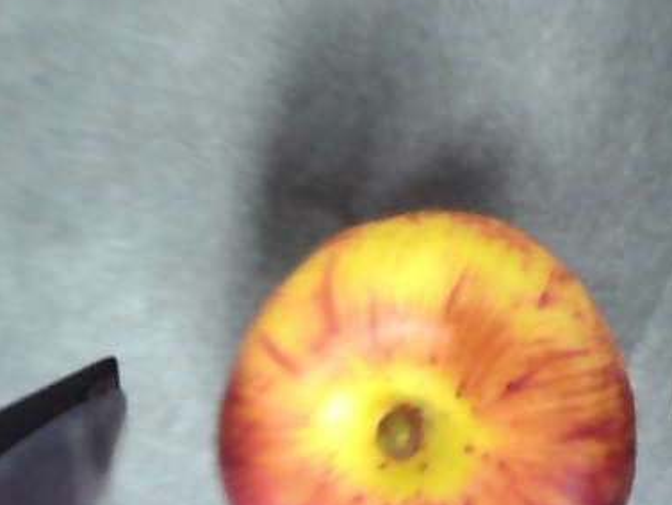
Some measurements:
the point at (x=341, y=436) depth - 0.124 m
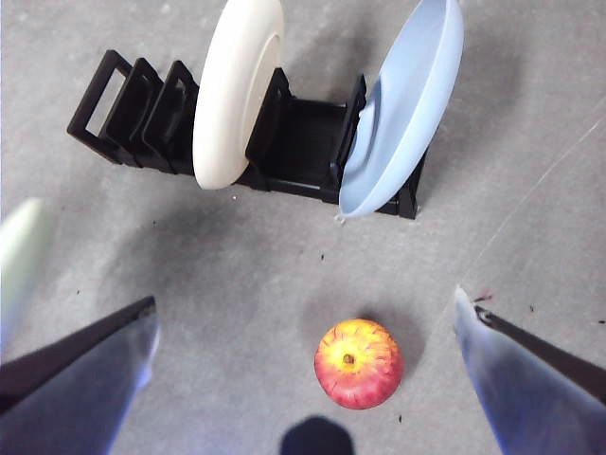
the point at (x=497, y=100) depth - 0.443 m
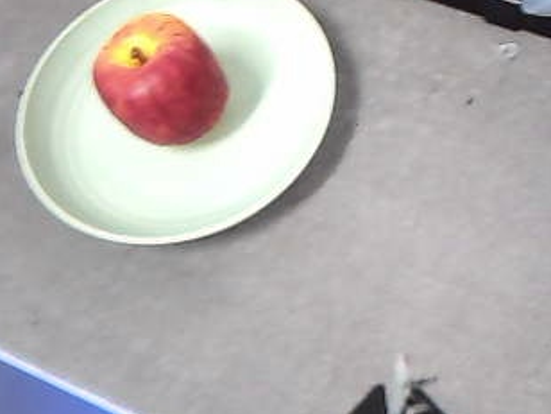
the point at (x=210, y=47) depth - 0.501 m
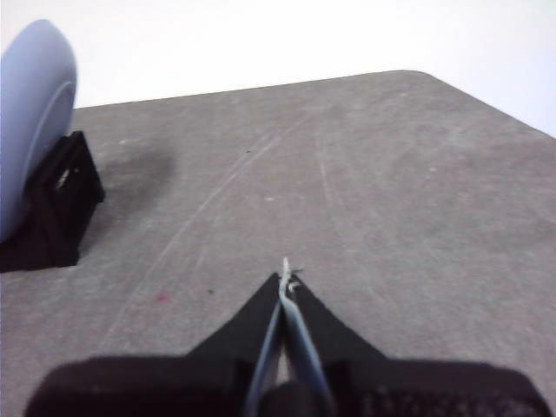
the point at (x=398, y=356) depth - 0.245 m
